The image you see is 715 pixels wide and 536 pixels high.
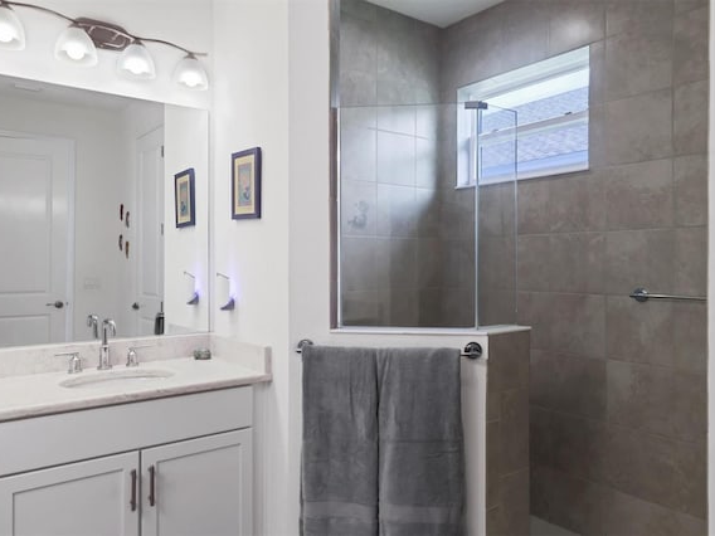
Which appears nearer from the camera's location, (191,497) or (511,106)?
(191,497)

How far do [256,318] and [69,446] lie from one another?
0.80 metres

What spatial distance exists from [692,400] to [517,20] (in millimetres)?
1978

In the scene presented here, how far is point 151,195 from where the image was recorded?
2.55 meters

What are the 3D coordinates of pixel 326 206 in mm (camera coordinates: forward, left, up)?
(2182, 120, 238)

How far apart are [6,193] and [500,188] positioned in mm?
1917

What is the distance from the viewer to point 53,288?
2.31 meters

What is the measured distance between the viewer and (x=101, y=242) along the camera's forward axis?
2.42 meters

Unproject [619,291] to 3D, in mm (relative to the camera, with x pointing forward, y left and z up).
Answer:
(2429, -1150, -102)

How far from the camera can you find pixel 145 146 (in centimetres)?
253

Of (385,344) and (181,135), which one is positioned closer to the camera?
(385,344)

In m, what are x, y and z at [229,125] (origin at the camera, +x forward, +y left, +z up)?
(2.51, 0.57, 0.64)

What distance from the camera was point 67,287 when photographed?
2343 mm

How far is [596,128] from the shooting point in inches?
99.1

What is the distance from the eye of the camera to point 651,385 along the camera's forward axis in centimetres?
233

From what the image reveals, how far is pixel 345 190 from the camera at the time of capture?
219 centimetres

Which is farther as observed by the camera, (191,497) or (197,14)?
(197,14)

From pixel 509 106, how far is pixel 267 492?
2082 millimetres

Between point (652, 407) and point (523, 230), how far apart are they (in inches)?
39.1

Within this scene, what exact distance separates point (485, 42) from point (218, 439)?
2.41 m

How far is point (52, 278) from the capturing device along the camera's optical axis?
2.31 m
